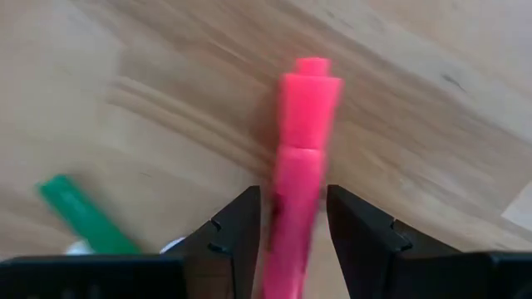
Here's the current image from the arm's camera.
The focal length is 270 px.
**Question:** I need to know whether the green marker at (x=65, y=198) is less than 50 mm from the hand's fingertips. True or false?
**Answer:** false

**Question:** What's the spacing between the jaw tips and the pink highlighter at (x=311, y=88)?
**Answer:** 44 mm

